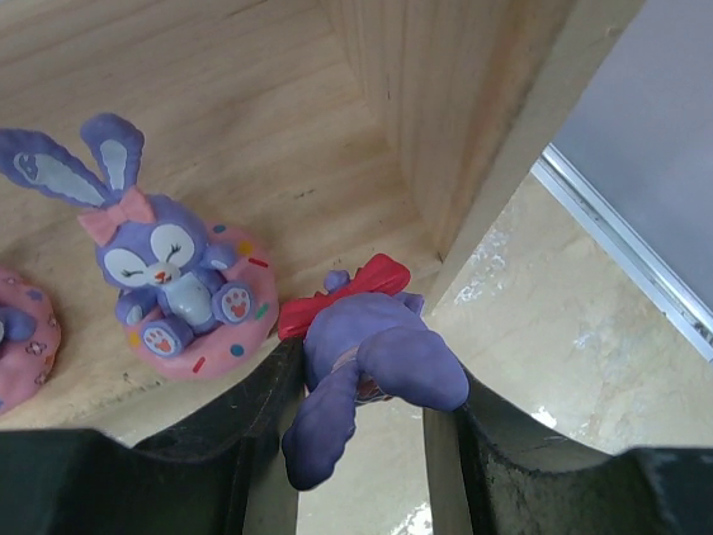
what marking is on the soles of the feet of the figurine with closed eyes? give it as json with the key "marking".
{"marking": "paw prints"}
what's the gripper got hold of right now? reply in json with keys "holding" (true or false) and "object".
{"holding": true, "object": "purple long-eared figurine with a red bow"}
From this vantage point, how far off is point <165, 10>? [m] Roughly is fine. Reply in plain English.
From where the picture was taken, point <165, 10> is about 0.23 metres away.
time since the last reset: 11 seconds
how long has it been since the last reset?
it's been 11 seconds since the last reset.
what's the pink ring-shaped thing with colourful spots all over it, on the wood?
it looks like a pink donut with sprinkles.
Now determine: the red bow at <378, 277> or the spot at <208, 104>, which is farther from the camera? Reply in plain English.
Of the red bow at <378, 277> and the spot at <208, 104>, the more distant from the viewpoint is the spot at <208, 104>.
